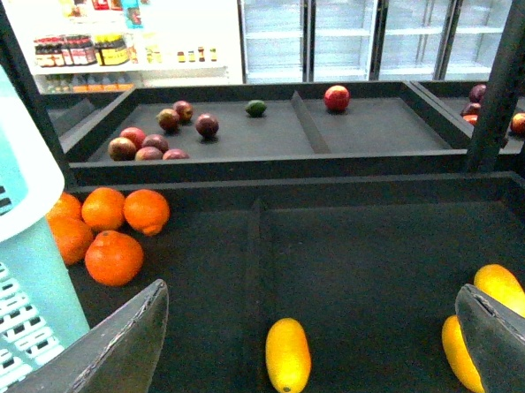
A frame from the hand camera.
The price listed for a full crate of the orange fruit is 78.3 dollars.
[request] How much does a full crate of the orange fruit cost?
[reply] 78.3 dollars
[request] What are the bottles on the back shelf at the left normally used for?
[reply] They are normally used for holding drinks or other liquids.
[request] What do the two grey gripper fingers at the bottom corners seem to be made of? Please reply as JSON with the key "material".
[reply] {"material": "smooth plastic or metal"}
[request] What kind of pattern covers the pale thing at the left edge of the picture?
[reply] A fine grid or mesh pattern
[request] Compute the up-down displacement of the mango @ [287, 355] from the gripper's pointing axis in the tool frame. Use meters. Leave out the unit. Count down as positive.
[reply] 0.327
